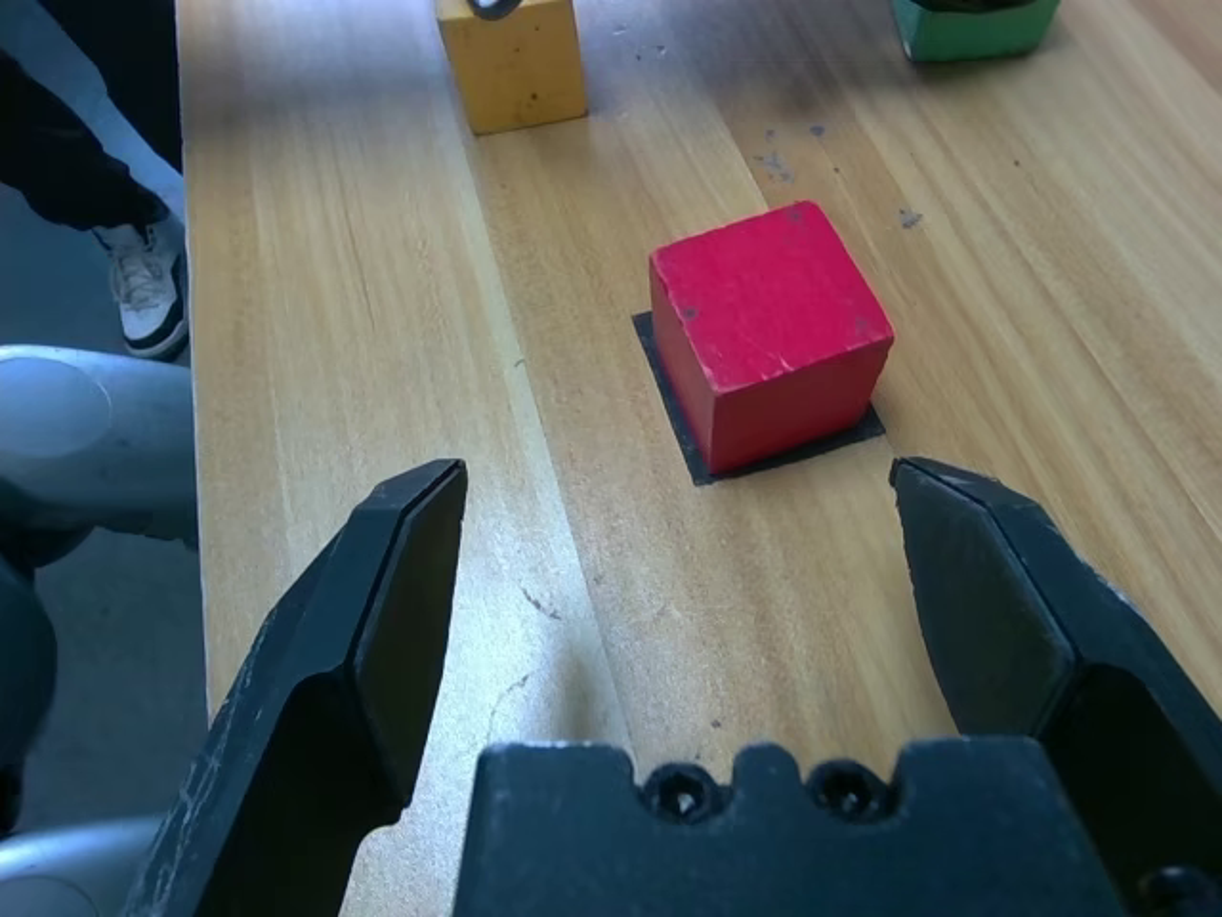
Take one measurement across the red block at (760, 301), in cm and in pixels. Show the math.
Real size ≈ 5.4 cm
Opposite edges: (732, 224), (812, 441)
Size in the image = √((812 − 732)² + (441 − 224)²) = 231 px
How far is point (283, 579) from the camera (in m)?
0.183
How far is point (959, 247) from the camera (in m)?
0.207
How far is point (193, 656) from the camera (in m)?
0.910
